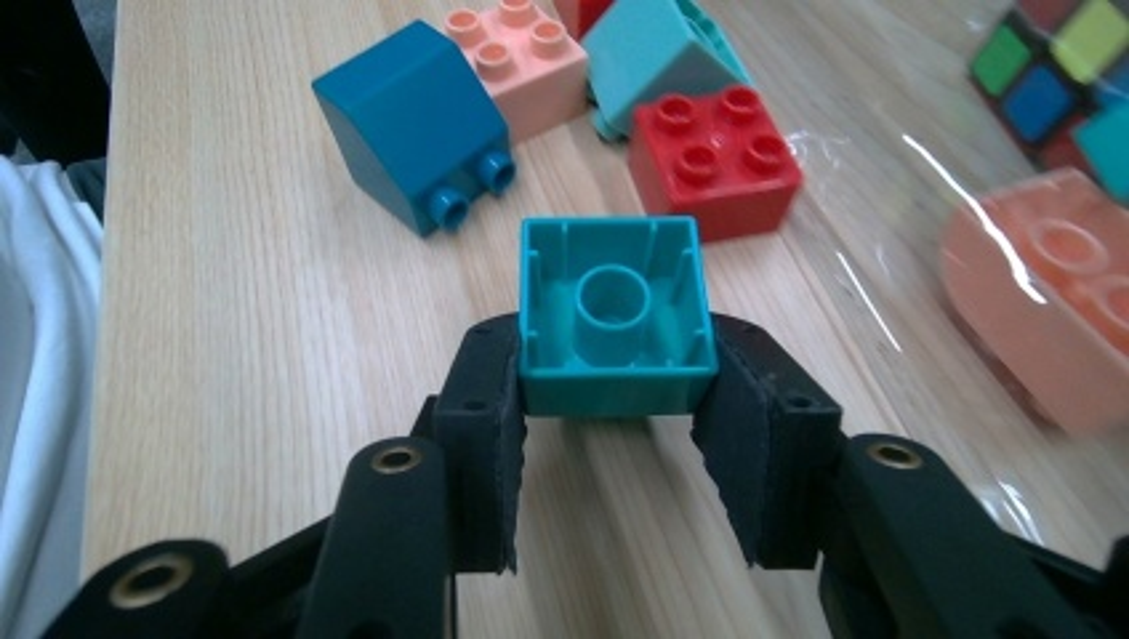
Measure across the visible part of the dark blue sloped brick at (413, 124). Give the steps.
True size ≈ 4.1 cm
Edges: (370, 49), (464, 210)
Size in pixels = √((464 - 370)² + (210 - 49)²) = 186 px
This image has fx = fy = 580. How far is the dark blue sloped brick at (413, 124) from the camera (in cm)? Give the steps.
Distance = focal length × true size / size in pixels = 580 × 4.1 / 186 = 12.8 cm
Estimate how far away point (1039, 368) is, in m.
0.12
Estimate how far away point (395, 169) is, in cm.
12.9
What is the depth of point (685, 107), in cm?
13.6
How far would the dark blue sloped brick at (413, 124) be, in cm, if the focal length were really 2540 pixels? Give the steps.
Distance = focal length × true size / size in pixels = 2540 × 4.1 / 186 = 56.0 cm
